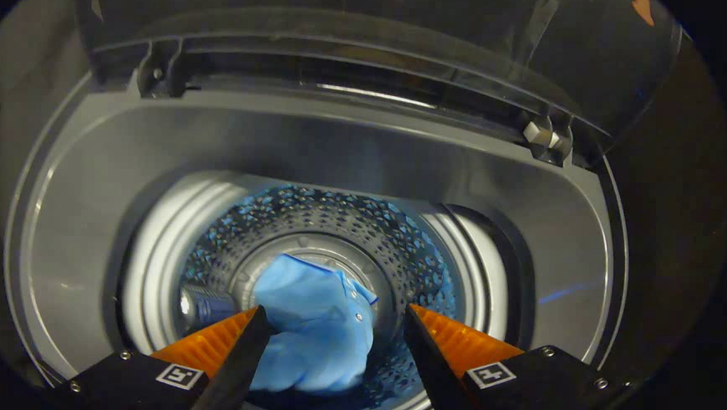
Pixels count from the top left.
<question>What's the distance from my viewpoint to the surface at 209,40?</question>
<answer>~9 cm</answer>
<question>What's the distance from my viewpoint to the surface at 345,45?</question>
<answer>~10 cm</answer>
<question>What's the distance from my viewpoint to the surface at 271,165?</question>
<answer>~14 cm</answer>
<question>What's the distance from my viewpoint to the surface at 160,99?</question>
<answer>~10 cm</answer>
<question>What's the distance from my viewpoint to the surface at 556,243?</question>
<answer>~15 cm</answer>
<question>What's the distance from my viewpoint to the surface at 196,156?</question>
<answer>~13 cm</answer>
